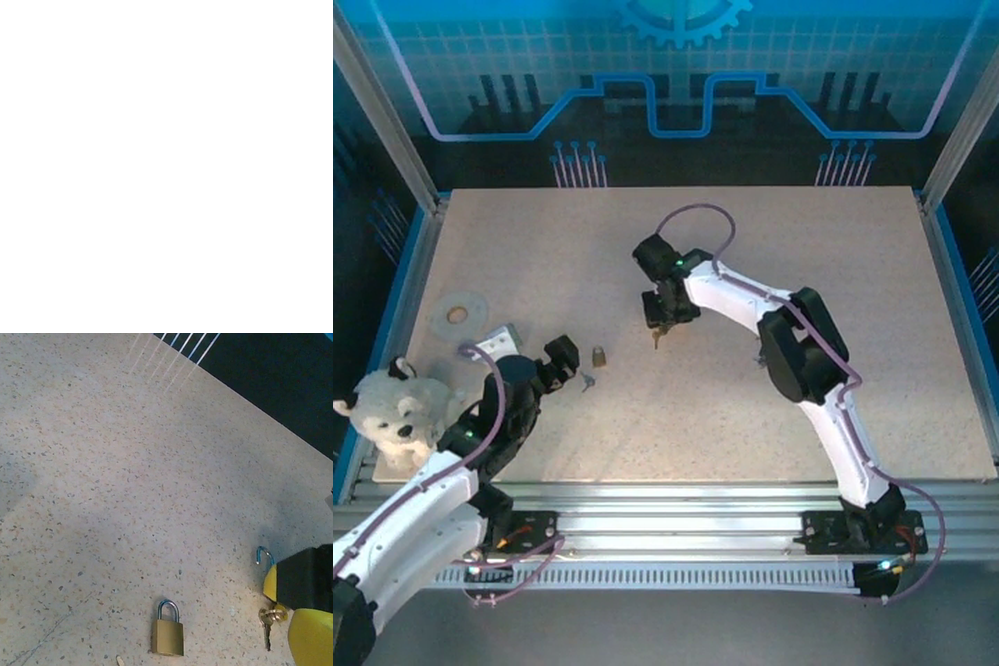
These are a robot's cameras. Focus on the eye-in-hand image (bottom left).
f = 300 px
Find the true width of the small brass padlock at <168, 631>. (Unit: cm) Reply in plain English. In reality, the small brass padlock at <168, 631> is 2.5 cm wide.
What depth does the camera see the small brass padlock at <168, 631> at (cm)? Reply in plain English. The small brass padlock at <168, 631> appears at a camera distance of 22.6 cm.
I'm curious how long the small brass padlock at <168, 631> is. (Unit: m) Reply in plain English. Tip to tip, the small brass padlock at <168, 631> measures about 0.045 m.
